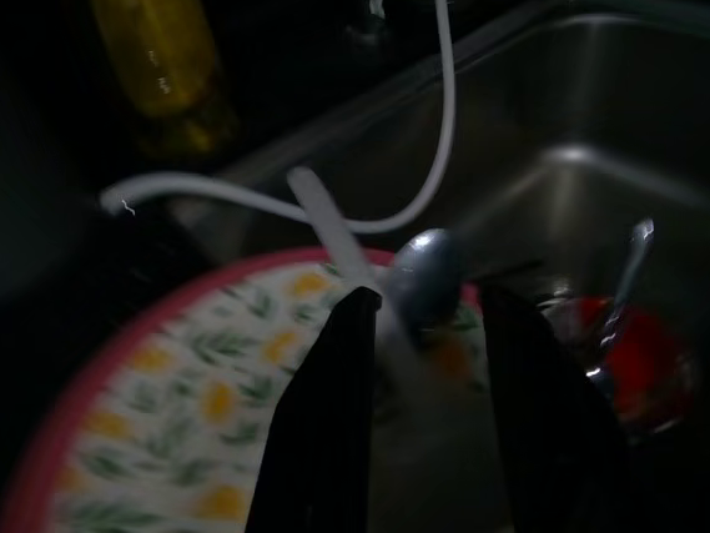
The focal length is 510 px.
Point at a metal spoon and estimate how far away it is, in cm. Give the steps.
Location: (421, 273)
Opposite edges: (408, 242), (448, 320)
Apparent size = √((448 − 408)² + (320 − 242)²) = 88 px
Physical size ≈ 4.2 cm
Depth = focal length × physical size / apparent size = 510 × 4.2 / 88 = 24.3 cm
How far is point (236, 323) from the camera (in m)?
0.25
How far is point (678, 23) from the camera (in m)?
0.53
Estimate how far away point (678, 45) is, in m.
0.53
